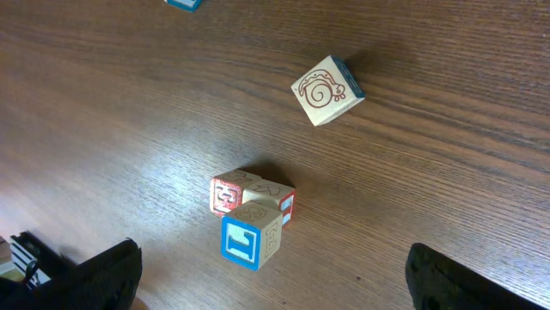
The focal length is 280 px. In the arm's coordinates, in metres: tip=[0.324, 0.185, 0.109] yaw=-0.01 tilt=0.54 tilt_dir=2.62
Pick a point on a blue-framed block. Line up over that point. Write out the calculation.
Blue-framed block: at (241, 235)
Where the gripper would land: (350, 178)
Gap right in the image ≈ -0.054 m
Gap up in the image ≈ -0.030 m
Image right, in the arm's axes = (cos(yaw), sin(yaw)) = (cos(-0.01), sin(-0.01)) = (1.000, -0.010)
Image up, in the arm's axes = (-sin(yaw), cos(yaw)) = (0.010, 1.000)
Move = gap right * image right + gap up * image up = -0.054 * (1.000, -0.010) + (-0.030) * (0.010, 1.000) = (-0.054, -0.029) m
Target = tip + move = (0.324, 0.185) + (-0.054, -0.029) = (0.270, 0.156) m
Distance to move = sqrt((-0.054)^2 + (-0.029)^2) = 0.061 m
Lined up before moving (within 0.02 m)? 0.061 >= 0.02, so no
